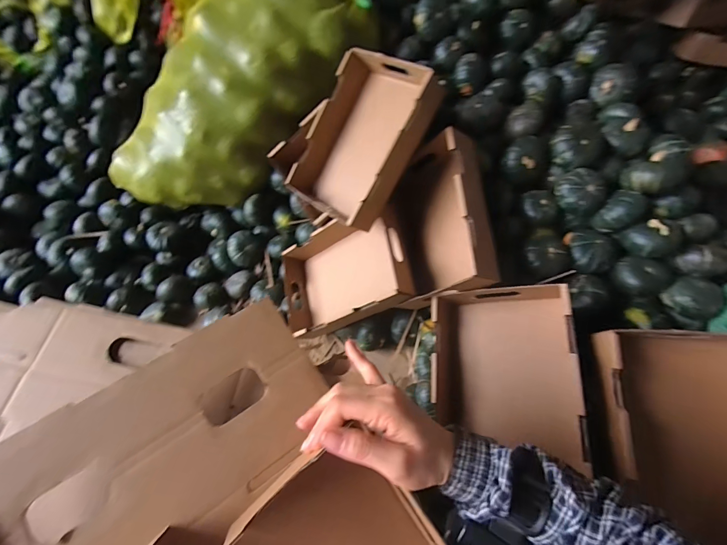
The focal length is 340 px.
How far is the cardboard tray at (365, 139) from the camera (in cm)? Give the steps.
Edges: (406, 61), (329, 216)
Physical size: about 34.7 cm
Apparent size = sqrt((406 - 329)^2 + (216 - 61)^2) = 173 px
Depth = focal length * physical size / apparent size = 340 * 34.7 / 173 = 68.2 cm
